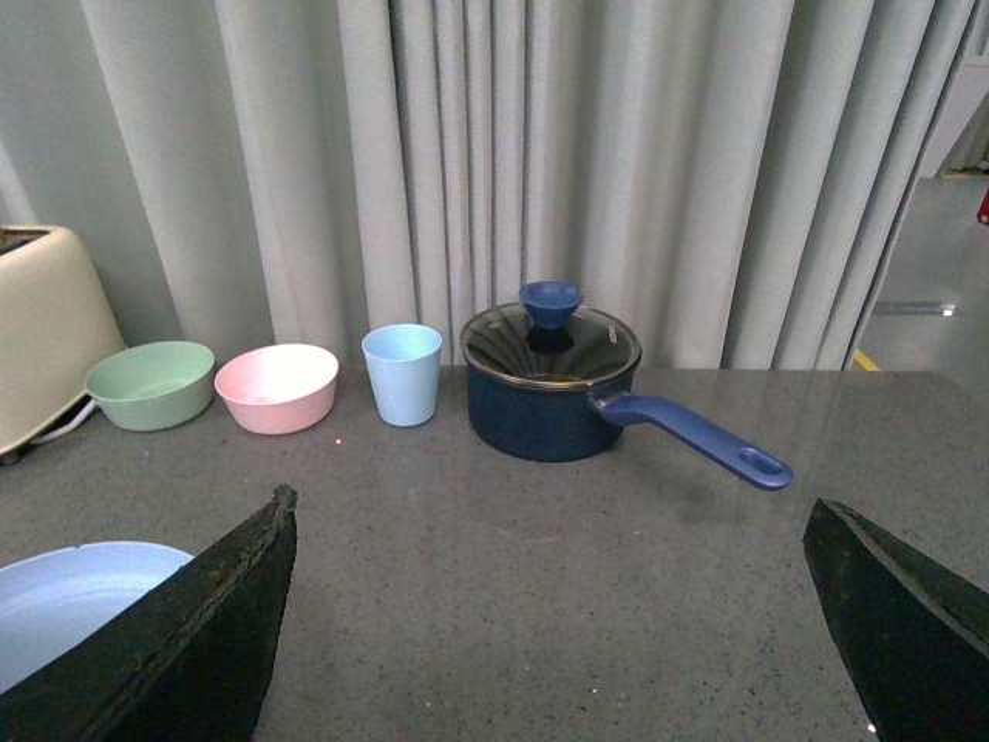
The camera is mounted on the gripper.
To get my fingers lined up with the pale plate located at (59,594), which way and how far do I move sideways? left by 11.7 inches
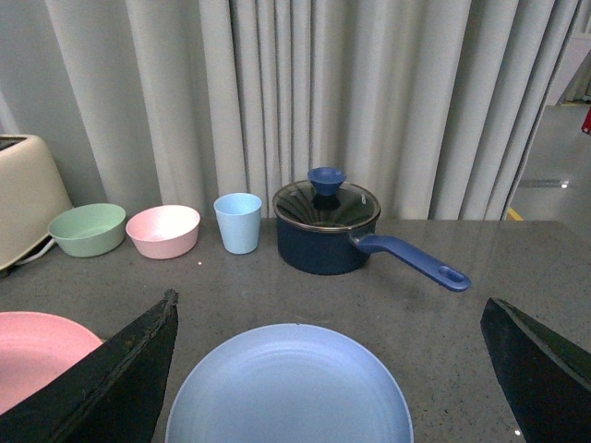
To get my fingers lined up with the bottom plate located at (294,383), which way and how far do I move sideways? left by 0.4 inches
